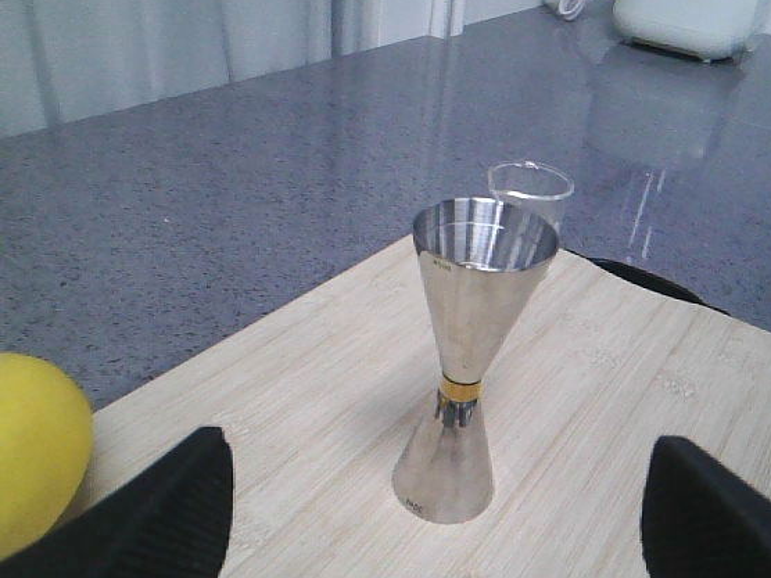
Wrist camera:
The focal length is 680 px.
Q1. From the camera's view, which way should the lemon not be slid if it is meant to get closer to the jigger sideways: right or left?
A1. left

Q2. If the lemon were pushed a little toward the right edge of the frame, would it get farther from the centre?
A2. no

